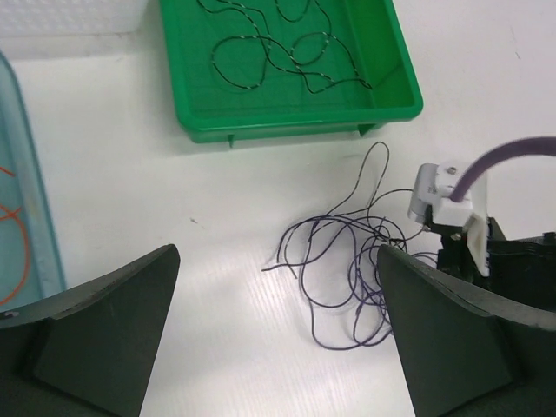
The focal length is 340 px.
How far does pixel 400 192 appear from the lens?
1.280 feet

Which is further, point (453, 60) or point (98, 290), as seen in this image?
point (453, 60)

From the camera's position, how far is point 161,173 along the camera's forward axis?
321 millimetres

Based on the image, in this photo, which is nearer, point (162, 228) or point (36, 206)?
point (36, 206)

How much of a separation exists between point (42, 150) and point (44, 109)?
1.55 inches

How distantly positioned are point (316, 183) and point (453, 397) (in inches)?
11.36

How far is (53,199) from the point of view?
0.955ft

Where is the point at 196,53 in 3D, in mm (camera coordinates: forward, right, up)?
(355, -87, 168)

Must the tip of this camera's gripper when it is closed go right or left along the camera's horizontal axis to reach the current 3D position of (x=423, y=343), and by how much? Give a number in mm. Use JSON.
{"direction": "right", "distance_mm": 45}

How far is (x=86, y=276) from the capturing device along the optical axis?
0.935 feet

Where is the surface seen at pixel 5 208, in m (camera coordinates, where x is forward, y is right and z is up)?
(0.278, -0.227, 0.005)

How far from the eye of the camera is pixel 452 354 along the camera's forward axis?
0.283 ft

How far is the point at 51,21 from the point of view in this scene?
27.7 centimetres

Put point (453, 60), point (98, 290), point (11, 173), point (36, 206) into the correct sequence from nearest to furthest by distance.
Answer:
1. point (98, 290)
2. point (36, 206)
3. point (11, 173)
4. point (453, 60)

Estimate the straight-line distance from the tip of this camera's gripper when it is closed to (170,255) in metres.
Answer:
0.045

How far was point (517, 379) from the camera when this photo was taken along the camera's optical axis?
6.2 centimetres

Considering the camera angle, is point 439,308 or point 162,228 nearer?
point 439,308

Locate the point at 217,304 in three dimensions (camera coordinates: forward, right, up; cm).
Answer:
(30.9, -5.7, -8.2)

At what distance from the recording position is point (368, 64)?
0.399m

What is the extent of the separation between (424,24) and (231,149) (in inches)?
13.26

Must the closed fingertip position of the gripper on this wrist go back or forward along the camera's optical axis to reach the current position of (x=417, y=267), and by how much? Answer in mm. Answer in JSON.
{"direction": "back", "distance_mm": 36}

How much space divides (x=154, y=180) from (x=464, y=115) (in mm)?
394

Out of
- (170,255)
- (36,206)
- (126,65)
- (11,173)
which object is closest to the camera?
(170,255)

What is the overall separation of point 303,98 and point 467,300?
32.9cm

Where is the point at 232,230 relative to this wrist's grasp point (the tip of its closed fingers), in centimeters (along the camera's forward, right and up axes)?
(17.8, -4.4, 0.1)

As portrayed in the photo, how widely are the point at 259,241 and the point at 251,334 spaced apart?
8.6 centimetres

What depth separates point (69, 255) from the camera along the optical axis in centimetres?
28.5
